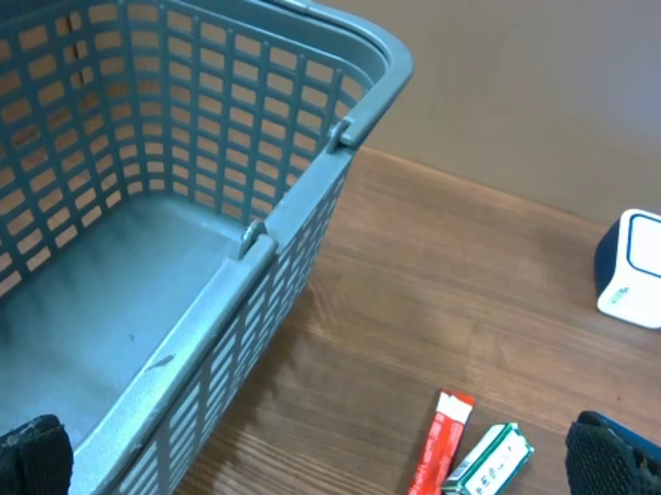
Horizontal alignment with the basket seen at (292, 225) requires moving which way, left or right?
For the basket seen at (292, 225), it's left.

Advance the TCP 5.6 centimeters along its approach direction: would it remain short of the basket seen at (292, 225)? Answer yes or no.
yes

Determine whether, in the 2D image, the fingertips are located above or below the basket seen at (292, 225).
The fingertips appear below the basket seen at (292, 225) in the 2D image.

